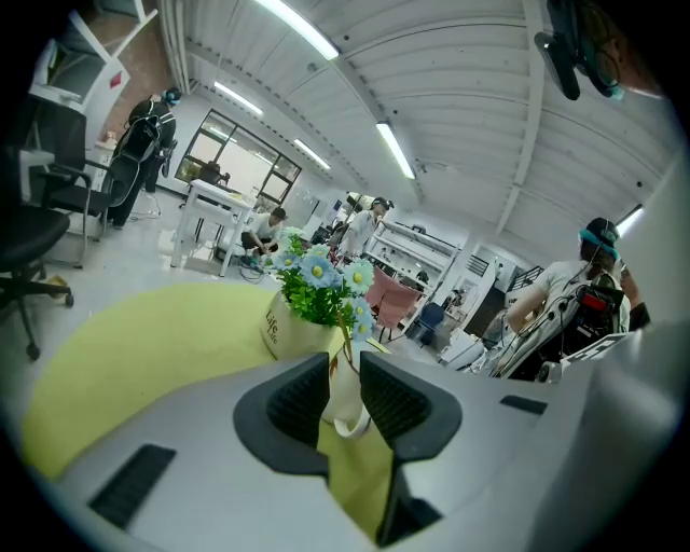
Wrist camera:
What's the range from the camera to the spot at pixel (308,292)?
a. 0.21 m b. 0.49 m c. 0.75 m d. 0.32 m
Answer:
a.
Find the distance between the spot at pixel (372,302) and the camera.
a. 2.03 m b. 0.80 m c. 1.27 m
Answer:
a.
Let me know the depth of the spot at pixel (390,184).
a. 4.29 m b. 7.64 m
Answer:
a.
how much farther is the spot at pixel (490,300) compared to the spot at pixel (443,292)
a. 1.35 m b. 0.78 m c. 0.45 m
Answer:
b.
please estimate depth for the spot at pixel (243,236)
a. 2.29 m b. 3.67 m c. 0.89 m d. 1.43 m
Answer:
a.
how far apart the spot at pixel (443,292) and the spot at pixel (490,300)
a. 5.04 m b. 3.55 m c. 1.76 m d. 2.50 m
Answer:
d.
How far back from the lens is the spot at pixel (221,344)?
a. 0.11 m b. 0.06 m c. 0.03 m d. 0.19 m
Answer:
d.
